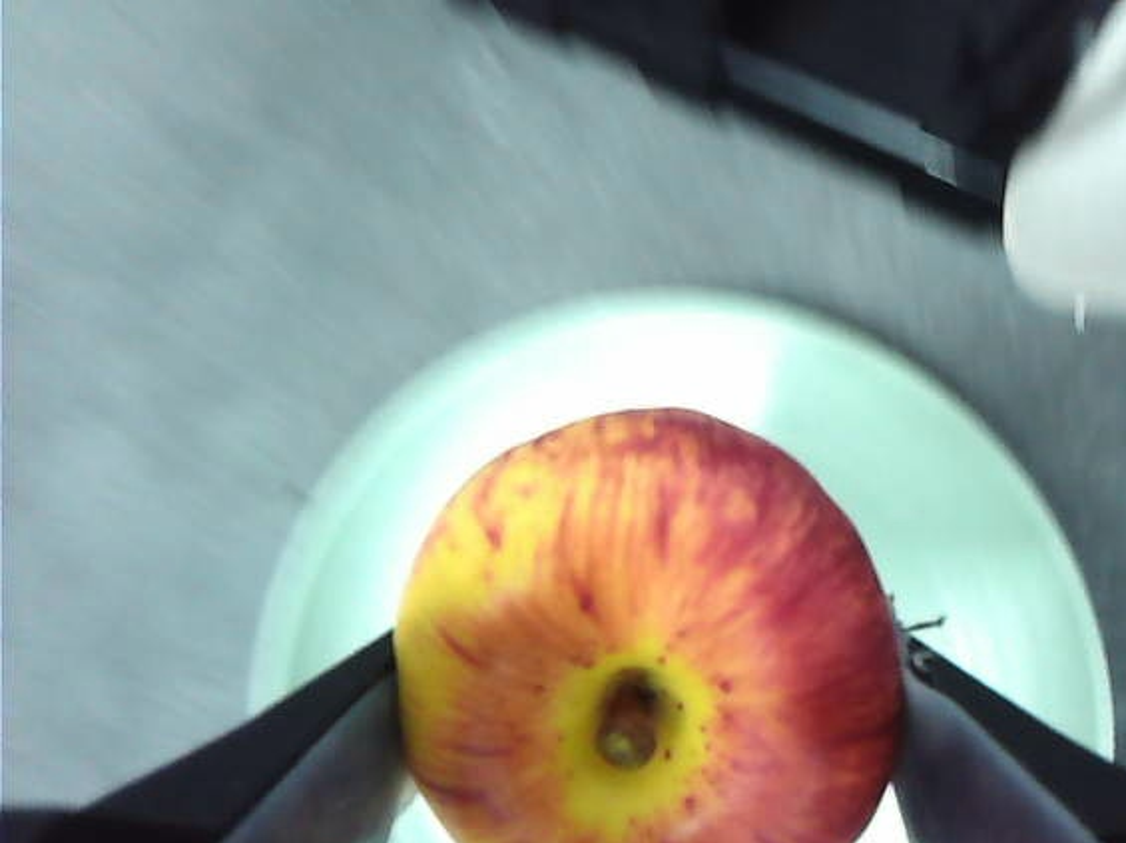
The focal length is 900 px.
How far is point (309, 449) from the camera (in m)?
0.271
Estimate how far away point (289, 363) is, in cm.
27.7
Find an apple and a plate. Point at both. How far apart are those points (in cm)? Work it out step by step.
Apple: at (644, 636), depth: about 11.0 cm
Plate: at (963, 537), depth: about 23.0 cm
Gap in the image plane: about 8.0 cm
Depth gap = 23.0 - 11.0 = 12.0 cm
Distance = sqrt(gap in the image plane^2 + depth gap^2) = sqrt(8.0^2 + 12.0^2) = 14.4 cm
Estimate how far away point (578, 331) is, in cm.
24.1
